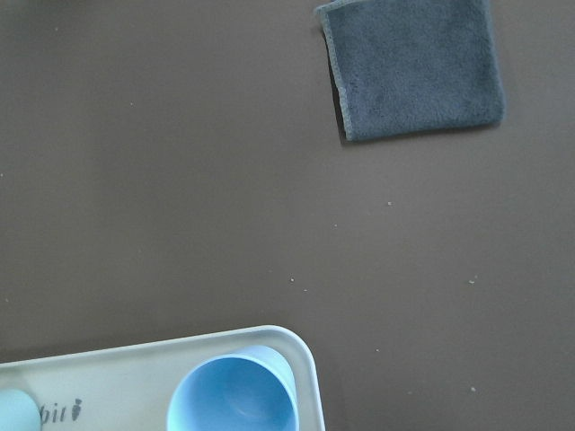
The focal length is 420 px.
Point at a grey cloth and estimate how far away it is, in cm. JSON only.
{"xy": [414, 63], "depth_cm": 32.3}
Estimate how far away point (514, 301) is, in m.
0.305
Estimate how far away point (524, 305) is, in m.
0.304
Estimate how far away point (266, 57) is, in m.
0.347
